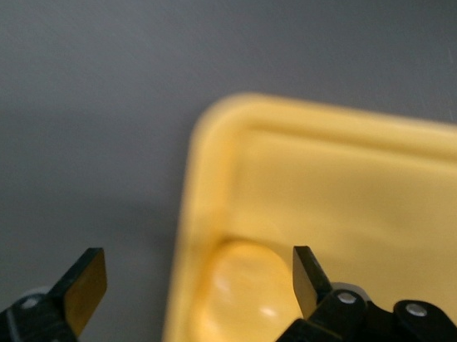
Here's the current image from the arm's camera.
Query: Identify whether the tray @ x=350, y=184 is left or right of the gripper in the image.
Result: right
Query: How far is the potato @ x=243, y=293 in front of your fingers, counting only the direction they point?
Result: about 1.3 in
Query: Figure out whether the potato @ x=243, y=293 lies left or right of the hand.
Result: right
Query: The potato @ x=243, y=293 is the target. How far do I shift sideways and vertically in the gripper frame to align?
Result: right: 1.0 in, down: 1.3 in
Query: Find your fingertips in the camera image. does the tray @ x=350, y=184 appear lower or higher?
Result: higher
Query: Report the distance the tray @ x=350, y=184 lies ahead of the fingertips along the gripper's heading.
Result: about 2.3 in
